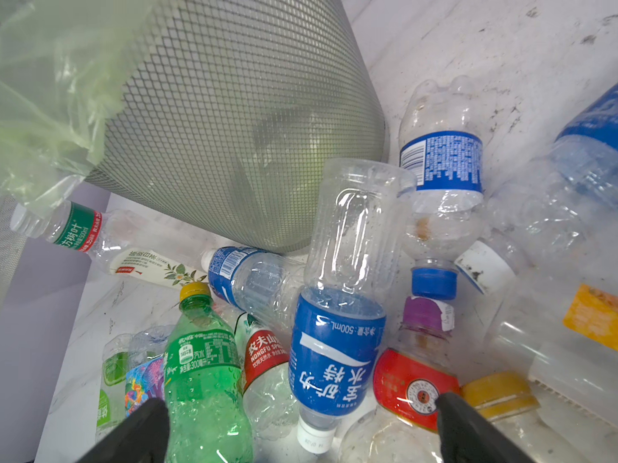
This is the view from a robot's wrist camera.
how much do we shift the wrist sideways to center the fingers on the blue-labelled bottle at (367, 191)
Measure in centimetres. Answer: 4.7 right
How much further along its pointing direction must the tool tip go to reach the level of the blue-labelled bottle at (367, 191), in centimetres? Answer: 12.1
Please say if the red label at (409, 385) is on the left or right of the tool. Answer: right
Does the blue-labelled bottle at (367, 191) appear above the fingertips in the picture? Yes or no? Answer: yes
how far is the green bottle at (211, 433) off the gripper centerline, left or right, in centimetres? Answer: 6.3 left
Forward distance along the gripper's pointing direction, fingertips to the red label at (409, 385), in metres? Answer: 0.058
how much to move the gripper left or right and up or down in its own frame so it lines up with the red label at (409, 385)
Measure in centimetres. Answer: 6.9 right, then 6.2 down
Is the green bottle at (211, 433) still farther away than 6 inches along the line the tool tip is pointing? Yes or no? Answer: no
